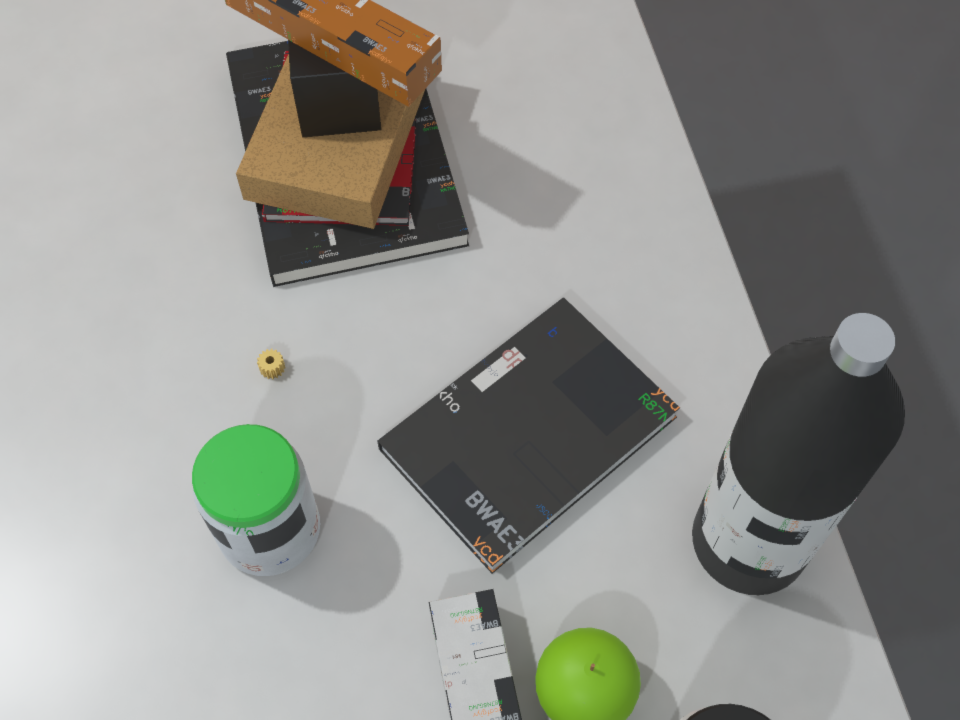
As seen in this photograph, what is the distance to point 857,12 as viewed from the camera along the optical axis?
2.159 metres

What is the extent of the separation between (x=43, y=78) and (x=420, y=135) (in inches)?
14.20

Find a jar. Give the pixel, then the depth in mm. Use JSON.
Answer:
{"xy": [256, 499], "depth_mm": 812}

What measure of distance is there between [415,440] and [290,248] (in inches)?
8.08

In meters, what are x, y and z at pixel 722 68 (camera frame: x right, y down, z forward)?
(0.417, -0.501, 2.098)

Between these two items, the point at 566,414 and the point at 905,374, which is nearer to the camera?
the point at 566,414

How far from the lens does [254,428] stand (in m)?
0.837

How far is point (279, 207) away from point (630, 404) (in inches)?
13.20

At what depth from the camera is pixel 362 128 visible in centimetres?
100.7

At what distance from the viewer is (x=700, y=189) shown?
1.069 m

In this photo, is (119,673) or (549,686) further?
(119,673)

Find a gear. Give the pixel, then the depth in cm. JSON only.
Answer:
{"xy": [271, 364], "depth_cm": 97.2}

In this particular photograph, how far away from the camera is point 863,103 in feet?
6.767

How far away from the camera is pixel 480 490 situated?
917 mm

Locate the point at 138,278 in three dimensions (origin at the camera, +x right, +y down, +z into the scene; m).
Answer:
(-0.287, -0.068, 1.026)

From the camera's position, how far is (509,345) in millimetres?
975

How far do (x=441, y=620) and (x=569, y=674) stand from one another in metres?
0.099

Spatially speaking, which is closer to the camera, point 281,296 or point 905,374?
point 281,296

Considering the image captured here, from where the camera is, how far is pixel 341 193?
98.3 centimetres
